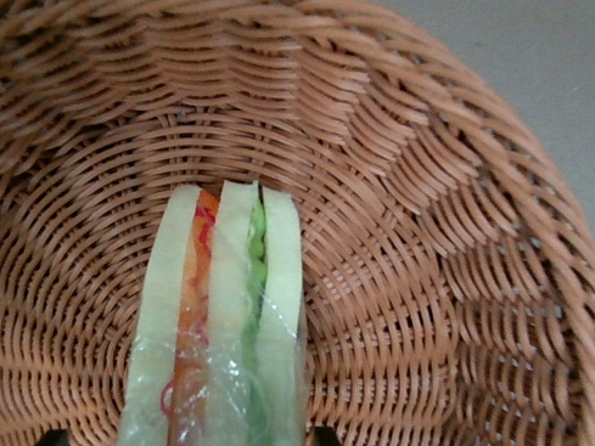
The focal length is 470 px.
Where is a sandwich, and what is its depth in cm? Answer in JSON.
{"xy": [218, 370], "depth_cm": 14.7}
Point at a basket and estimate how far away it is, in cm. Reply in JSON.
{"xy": [448, 260], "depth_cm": 18.6}
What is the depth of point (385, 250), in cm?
19.2
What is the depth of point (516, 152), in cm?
14.8
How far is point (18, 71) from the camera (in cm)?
16.2
